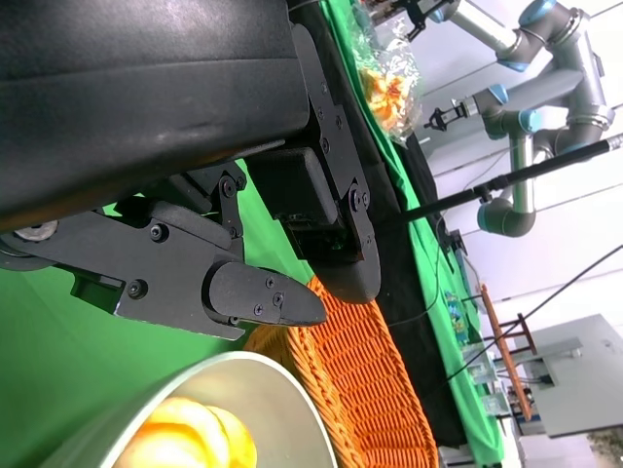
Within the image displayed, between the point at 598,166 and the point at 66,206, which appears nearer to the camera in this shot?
the point at 66,206

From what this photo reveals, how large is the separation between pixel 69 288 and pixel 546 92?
161.5cm

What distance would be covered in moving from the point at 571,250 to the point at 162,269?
2.114 m

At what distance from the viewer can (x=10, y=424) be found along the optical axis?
178mm

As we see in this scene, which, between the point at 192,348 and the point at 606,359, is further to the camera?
the point at 606,359

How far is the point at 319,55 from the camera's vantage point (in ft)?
2.478

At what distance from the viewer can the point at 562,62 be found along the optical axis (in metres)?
1.356

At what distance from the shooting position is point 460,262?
4.989ft

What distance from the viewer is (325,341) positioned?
455 millimetres

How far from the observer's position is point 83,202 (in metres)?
0.067

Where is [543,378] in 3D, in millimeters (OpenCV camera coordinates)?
(805, 519, 1353)

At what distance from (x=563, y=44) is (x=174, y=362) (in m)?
1.614

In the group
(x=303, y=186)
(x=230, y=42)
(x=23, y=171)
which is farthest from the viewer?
(x=303, y=186)

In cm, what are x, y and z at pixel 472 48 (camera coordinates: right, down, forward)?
(63.9, -77.1, 157.3)

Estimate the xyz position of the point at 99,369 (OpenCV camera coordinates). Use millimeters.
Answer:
(-130, 80, 224)

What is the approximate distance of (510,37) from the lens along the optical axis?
1309 millimetres

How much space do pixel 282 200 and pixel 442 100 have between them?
172.5 centimetres

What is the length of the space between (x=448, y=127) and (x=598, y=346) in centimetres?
95.7

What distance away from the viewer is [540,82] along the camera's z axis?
1385 mm

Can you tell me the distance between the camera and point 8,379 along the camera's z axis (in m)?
0.183

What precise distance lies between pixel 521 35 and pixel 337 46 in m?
0.925

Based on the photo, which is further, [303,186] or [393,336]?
[393,336]

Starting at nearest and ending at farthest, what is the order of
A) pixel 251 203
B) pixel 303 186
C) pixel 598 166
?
pixel 303 186, pixel 251 203, pixel 598 166
